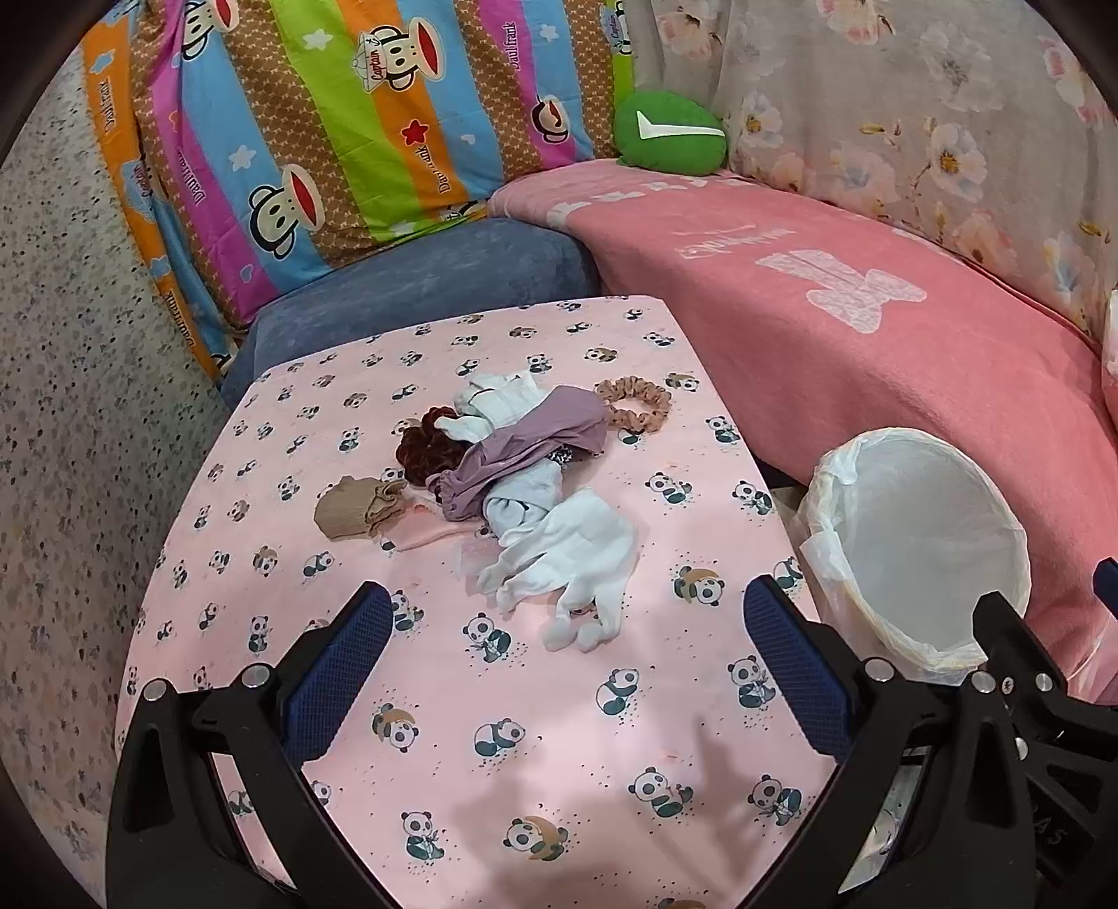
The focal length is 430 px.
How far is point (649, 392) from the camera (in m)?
0.40
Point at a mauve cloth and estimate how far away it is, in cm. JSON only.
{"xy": [572, 414], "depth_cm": 31.8}
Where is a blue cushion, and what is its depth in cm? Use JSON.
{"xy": [490, 263], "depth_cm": 78.2}
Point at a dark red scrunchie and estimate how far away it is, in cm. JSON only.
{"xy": [425, 452], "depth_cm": 35.8}
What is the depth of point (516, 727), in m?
0.23
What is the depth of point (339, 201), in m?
0.77
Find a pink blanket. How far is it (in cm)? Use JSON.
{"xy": [829, 326], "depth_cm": 42.5}
